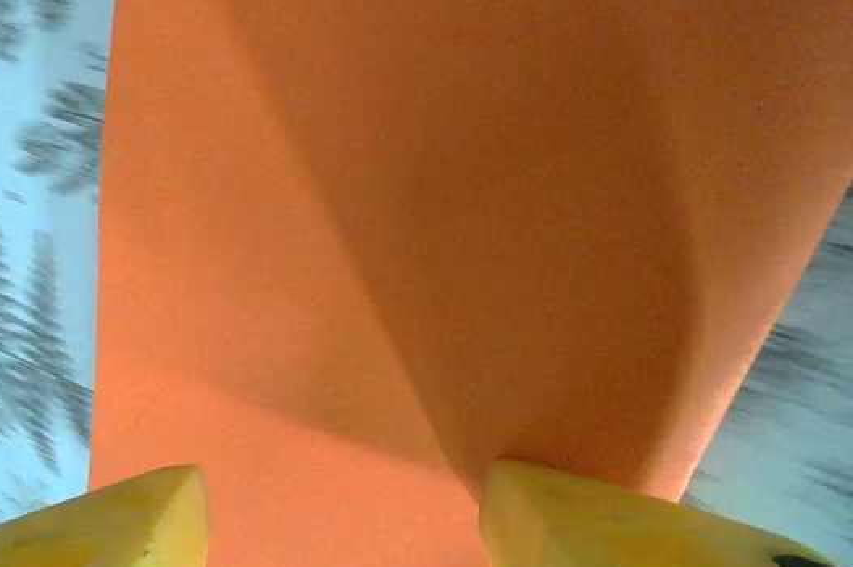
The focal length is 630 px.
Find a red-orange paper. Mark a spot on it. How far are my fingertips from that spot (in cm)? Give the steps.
Where the fingertips would meet: at (349, 493), depth: about 9.3 cm
Red-orange paper: at (478, 150), depth: about 8.0 cm
Forward = object depth - fingertip depth = 8.0 - 9.3 = -1.3 cm
Right of the fingertips: about 1.6 cm
Down from the fingertips: about -4.9 cm
Straight-line distance = sqrt(forward^2 + right^2 + down^2) = sqrt((-1.3)^2 + 1.6^2 + (-4.9)^2) = 5.3 cm
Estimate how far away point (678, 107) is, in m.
0.069
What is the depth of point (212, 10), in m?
0.093
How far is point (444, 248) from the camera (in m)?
0.086
